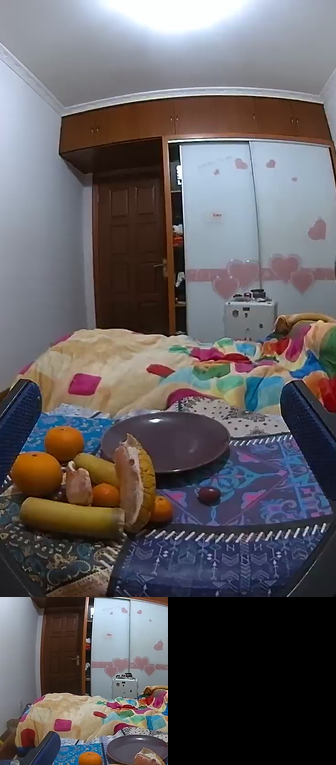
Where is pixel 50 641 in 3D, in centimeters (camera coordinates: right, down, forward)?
(-71.3, -81.1, 286.4)

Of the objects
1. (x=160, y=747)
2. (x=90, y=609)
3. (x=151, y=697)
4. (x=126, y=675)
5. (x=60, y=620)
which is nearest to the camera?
(x=160, y=747)

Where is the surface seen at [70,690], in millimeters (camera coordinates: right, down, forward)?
(-281, 192, 2923)

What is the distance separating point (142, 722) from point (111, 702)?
53.7 centimetres

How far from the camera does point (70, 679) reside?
9.545 feet

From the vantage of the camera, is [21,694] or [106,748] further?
[21,694]

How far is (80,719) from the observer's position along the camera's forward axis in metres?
0.766

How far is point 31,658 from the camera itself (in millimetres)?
2665

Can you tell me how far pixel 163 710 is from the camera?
2.989 ft

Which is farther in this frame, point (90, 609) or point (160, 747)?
point (90, 609)

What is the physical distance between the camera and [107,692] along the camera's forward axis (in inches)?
90.66

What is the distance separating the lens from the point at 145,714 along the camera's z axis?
0.799 meters

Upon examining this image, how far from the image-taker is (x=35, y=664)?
2.894 metres

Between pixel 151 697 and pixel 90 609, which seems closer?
pixel 151 697

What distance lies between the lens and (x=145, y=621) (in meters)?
2.172

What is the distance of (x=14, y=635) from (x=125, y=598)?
184.3 centimetres

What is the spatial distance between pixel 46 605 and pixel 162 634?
2315 mm

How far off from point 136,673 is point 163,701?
1.349 m

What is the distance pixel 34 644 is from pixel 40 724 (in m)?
2.369

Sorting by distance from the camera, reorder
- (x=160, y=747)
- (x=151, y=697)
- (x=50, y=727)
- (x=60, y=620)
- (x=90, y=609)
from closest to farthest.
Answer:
(x=160, y=747) < (x=50, y=727) < (x=151, y=697) < (x=90, y=609) < (x=60, y=620)

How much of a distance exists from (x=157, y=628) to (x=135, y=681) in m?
1.115

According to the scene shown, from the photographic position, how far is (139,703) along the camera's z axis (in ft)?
3.989

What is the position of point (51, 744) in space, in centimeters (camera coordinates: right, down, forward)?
(-2.6, 4.6, 10.0)
